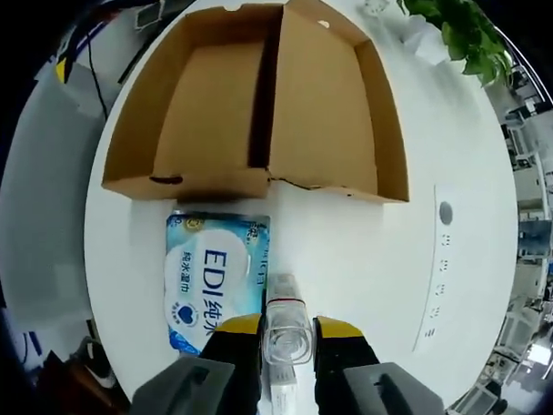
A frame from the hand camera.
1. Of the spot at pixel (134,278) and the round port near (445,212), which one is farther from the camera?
The round port near (445,212).
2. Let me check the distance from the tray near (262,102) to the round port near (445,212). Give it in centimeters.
Approximately 32.9 centimetres.
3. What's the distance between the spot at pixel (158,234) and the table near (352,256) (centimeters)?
Approximately 23.7 centimetres.
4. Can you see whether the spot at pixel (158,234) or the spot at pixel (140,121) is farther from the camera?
The spot at pixel (158,234).
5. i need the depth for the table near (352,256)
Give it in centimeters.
Approximately 21.2 centimetres.
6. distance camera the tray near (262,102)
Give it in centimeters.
Approximately 22.4 centimetres.
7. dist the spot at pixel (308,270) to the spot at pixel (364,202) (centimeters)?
Approximately 10.7 centimetres.
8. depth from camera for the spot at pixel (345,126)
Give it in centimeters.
Approximately 21.6 centimetres.
